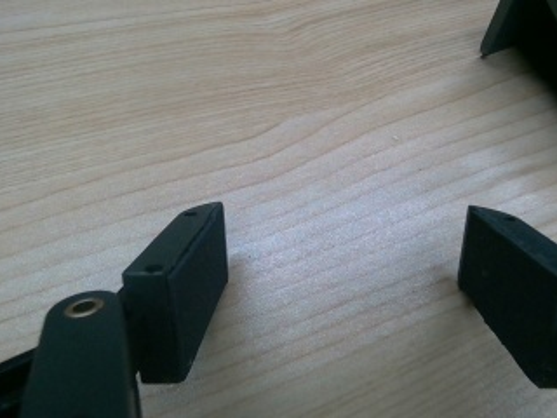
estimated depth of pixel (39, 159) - 13 centimetres.
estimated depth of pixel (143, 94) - 15 centimetres.
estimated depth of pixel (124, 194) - 13 centimetres.
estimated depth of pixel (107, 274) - 11 centimetres.
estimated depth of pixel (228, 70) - 15 centimetres.
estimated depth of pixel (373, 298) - 11 centimetres.
